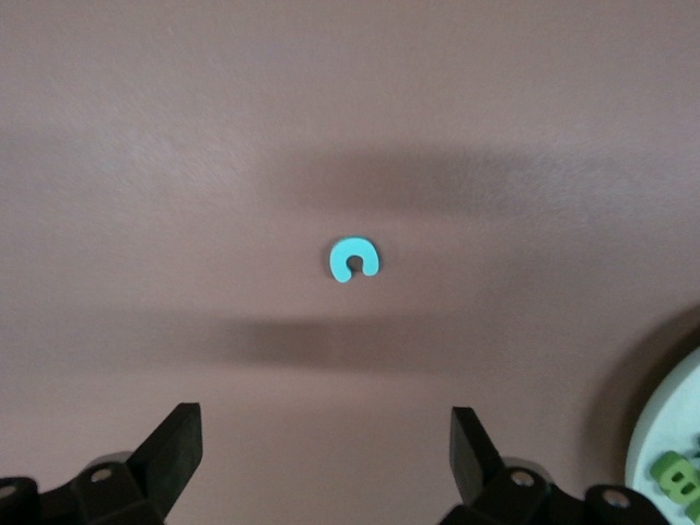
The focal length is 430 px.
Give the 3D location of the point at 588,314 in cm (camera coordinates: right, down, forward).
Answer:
(13.4, 2.7, 23.9)

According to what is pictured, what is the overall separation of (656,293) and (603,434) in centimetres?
9.2

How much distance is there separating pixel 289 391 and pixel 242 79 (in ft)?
0.53

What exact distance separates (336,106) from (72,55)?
120 millimetres

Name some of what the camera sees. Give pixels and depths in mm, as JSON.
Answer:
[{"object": "teal letter", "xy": [352, 243], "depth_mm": 211}]

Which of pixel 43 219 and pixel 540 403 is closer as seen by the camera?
pixel 43 219

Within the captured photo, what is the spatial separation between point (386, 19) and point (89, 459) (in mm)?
280

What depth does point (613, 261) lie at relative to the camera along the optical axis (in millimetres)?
233

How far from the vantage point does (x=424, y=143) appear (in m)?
0.21

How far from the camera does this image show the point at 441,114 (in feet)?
0.68

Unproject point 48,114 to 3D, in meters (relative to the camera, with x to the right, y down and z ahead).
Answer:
(-0.140, -0.070, 0.194)

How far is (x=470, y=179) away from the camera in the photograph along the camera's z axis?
0.710 ft

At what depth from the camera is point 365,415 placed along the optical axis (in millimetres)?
243

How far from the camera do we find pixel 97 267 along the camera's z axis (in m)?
0.21

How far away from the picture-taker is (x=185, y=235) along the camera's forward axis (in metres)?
0.21

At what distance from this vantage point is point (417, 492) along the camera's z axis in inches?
10.15

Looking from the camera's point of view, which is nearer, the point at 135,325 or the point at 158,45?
the point at 158,45

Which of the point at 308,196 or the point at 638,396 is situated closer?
the point at 308,196
